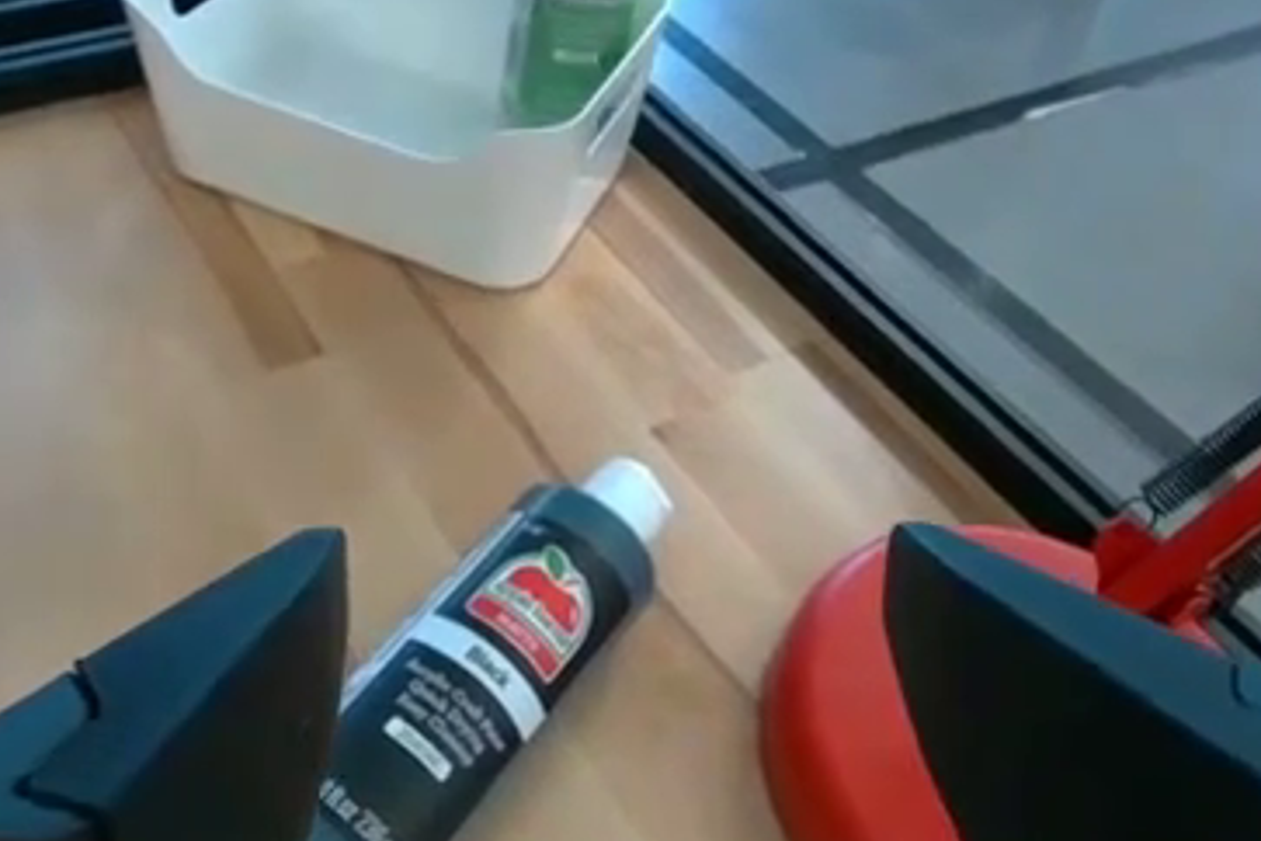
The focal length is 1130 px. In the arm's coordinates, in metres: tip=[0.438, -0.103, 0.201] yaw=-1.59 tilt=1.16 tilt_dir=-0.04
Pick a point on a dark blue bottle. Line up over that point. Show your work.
Dark blue bottle: at (477, 686)
Spot straight below the gripper: below the image
Error right in the image ≈ -0.020 m
Error up in the image ≈ 0.085 m
Image right, in the arm's axes = (cos(yaw), sin(yaw)) = (cos(-1.59), sin(-1.59)) = (-0.019, -1.000)
Image up, in the arm's axes = (-sin(yaw), cos(yaw)) = (1.000, -0.019)
Move = error right × image right + error up × image up = -0.020 × (-0.019, -1.000) + 0.085 × (1.000, -0.019) = (0.085, 0.018) m
New position = tip + move = (0.438, -0.103) + (0.085, 0.018) = (0.523, -0.085) m
Distance to move = √(0.085² + 0.018²) = 0.087 m
Lined up to begin with (within 0.02 m)? 0.087 ≥ 0.02, so no
